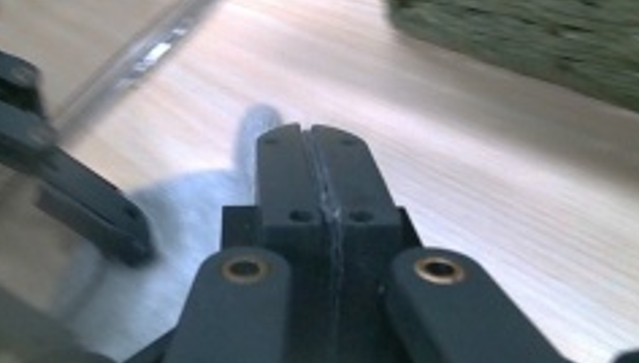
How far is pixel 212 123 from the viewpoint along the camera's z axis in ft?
0.699

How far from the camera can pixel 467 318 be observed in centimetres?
6.4

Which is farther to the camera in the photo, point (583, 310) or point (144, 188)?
point (144, 188)

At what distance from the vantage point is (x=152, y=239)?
0.184 m

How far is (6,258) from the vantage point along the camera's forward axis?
206 mm

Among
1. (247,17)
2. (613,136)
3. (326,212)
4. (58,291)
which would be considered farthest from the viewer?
(247,17)

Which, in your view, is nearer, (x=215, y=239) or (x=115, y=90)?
(x=215, y=239)

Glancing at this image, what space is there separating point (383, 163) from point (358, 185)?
0.305 ft

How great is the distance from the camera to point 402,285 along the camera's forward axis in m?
0.070

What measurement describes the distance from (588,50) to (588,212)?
0.138 ft

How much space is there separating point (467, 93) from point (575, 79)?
3.0cm

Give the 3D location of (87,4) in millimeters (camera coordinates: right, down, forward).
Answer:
(-118, -90, 283)

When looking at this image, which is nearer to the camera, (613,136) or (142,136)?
(613,136)

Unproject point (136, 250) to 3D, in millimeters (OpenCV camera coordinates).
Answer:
(-56, 21, 178)

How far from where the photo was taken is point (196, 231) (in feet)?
0.601

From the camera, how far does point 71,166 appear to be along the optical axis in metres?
0.170

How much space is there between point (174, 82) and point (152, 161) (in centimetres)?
3.8

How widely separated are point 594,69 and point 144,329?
14.4 cm

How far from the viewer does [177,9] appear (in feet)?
0.831

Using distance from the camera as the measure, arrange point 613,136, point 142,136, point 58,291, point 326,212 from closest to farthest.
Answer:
1. point 326,212
2. point 613,136
3. point 58,291
4. point 142,136

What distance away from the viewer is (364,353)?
0.269 ft

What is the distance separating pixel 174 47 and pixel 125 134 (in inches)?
1.81

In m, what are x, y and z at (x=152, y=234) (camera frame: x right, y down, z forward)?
(-0.054, 0.017, 0.186)
